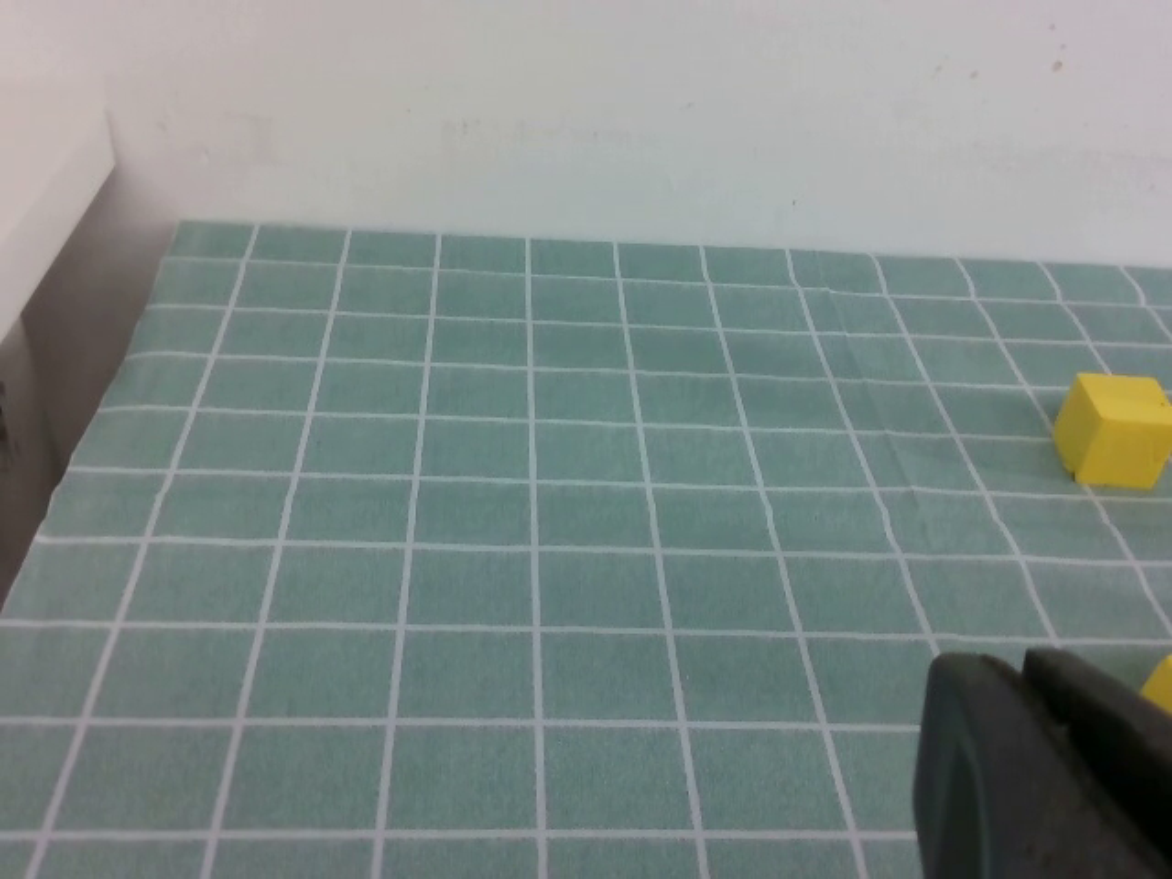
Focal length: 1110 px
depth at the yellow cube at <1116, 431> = 49.3 cm
